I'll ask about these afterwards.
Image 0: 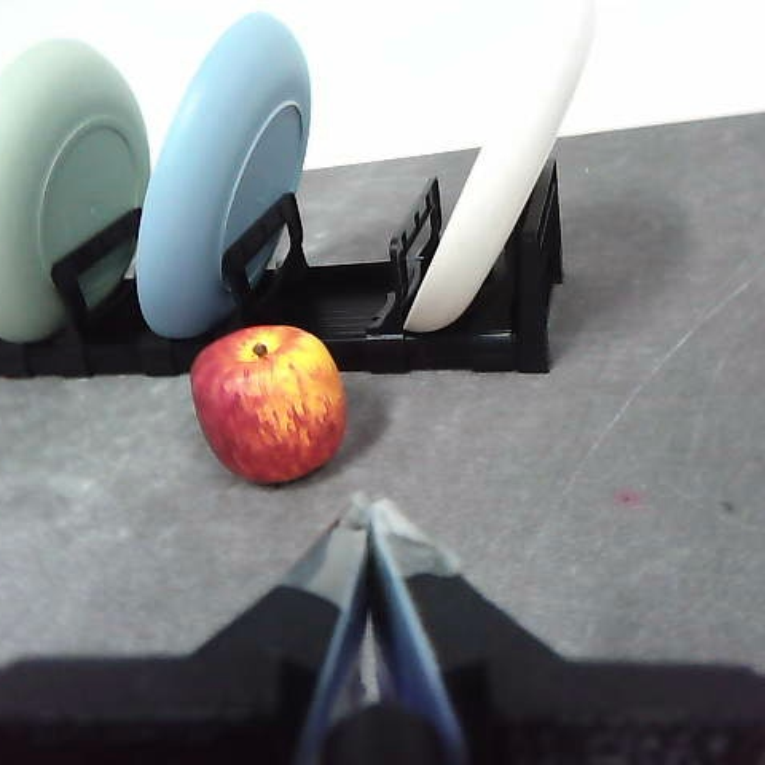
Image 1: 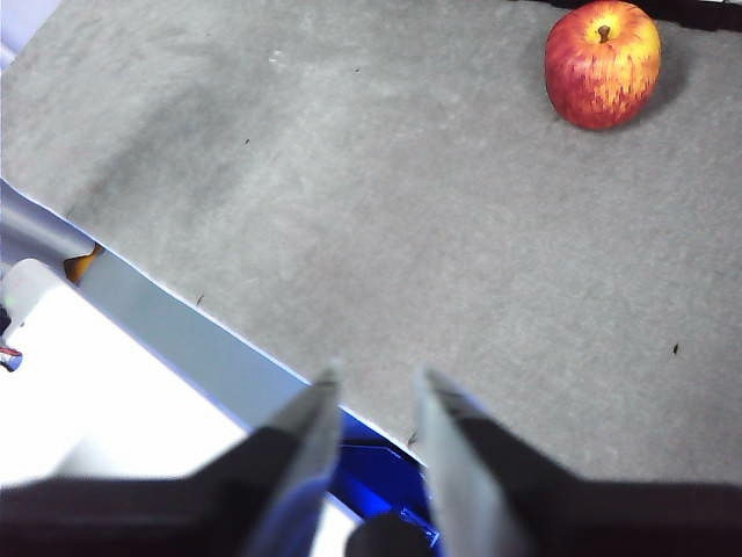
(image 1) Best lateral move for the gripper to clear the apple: left.
